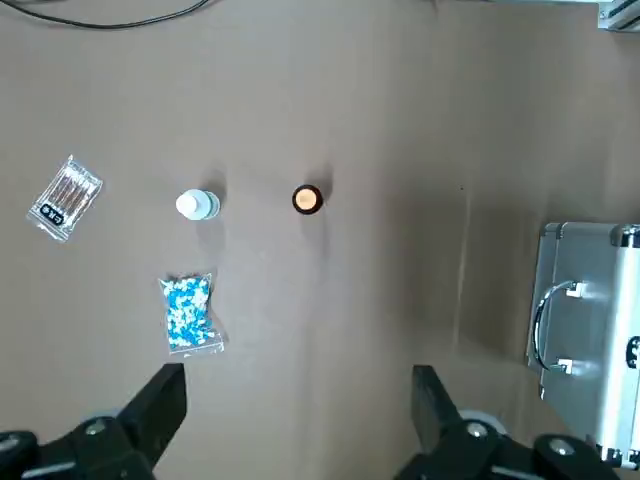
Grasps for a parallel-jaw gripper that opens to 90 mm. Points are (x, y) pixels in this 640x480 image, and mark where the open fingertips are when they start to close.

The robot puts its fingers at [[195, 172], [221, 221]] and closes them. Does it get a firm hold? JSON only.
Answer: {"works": false, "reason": "slips"}

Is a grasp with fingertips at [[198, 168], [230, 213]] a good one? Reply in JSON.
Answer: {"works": false, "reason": "misses"}

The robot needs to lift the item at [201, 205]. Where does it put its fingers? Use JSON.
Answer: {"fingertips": [[190, 224], [201, 185]]}

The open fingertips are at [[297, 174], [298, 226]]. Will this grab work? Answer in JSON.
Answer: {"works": true}

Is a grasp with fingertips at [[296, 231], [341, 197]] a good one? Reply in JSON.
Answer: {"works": false, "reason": "slips"}

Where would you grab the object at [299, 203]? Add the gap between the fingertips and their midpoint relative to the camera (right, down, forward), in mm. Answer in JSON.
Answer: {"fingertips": [[287, 200], [326, 200]], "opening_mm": 59, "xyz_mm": [-22, -67, 577]}

